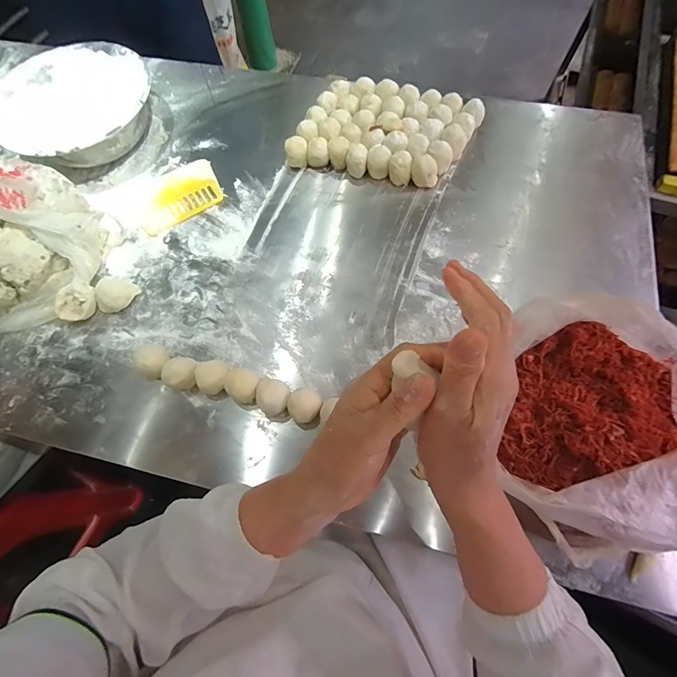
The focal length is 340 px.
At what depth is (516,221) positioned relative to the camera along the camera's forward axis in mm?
640

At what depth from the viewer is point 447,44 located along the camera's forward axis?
2.049m

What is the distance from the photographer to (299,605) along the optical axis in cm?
33.6

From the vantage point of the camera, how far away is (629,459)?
0.338 meters

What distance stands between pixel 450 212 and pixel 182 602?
0.615m

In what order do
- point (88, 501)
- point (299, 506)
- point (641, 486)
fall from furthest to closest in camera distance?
1. point (88, 501)
2. point (641, 486)
3. point (299, 506)

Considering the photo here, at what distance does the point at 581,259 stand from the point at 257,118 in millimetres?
659

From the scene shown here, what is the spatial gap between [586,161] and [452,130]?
27.2 cm

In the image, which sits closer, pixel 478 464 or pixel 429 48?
pixel 478 464

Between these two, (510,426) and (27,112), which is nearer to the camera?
(510,426)

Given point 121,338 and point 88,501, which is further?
point 88,501

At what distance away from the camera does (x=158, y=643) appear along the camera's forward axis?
0.848ft

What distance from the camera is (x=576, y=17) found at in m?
1.935

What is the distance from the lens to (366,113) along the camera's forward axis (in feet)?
2.001

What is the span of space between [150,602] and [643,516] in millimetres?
423

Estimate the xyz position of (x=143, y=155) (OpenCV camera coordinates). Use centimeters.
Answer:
(-38.0, -35.7, 66.3)

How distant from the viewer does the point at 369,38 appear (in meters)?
2.067

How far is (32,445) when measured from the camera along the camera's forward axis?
76.2cm

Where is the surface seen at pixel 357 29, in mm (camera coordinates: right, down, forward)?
(111, -1845, 2032)

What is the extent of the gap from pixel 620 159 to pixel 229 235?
2.322 ft

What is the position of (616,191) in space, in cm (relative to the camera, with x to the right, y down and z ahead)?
(48.3, -25.6, 59.1)

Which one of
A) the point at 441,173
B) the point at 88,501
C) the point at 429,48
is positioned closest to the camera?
the point at 441,173

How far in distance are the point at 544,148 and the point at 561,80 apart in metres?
1.413
